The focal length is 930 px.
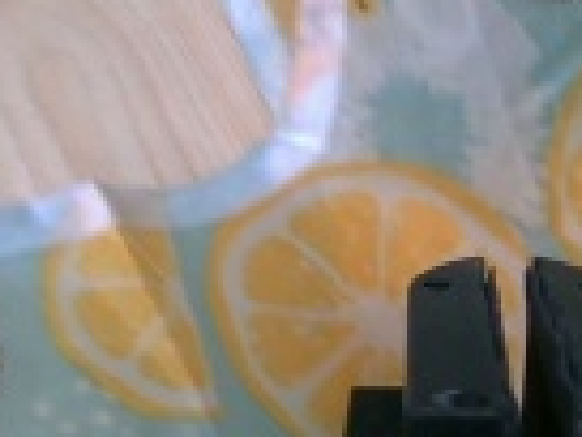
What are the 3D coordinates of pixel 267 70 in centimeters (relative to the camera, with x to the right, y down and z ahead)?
(-0.3, -2.6, 16.6)

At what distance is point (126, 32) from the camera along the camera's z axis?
0.573 feet

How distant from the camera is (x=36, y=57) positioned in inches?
6.93

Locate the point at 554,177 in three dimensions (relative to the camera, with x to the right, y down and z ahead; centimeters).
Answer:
(4.3, -0.7, 14.9)

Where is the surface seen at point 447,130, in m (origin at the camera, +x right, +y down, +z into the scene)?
(0.027, -0.015, 0.157)

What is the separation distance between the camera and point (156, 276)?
145 mm

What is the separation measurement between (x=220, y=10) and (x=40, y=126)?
38mm

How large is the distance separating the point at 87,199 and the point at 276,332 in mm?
43

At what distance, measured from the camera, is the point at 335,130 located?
0.159m

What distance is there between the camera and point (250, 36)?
17.0 cm

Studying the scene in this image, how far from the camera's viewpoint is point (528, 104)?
0.513 ft

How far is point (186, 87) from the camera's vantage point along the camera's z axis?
16.8 cm

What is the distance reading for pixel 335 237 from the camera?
0.150 m

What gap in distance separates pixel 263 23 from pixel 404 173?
39 millimetres

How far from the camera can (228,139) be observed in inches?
6.39

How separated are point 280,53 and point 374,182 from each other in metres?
0.030
